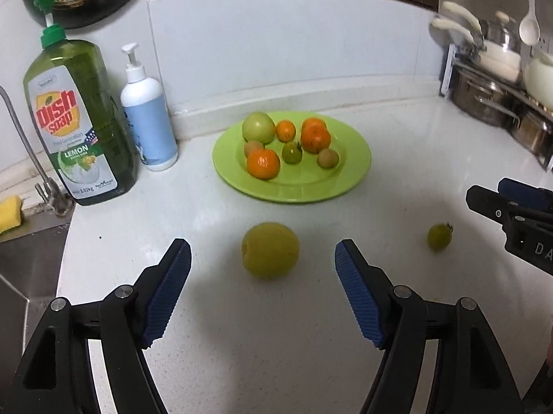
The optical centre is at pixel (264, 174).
Where in 3D space is the big green soap bottle, relative to the camera? Use the camera axes x right, y down, z forward and give the answer in millimetres.
(-215, -77, 216)
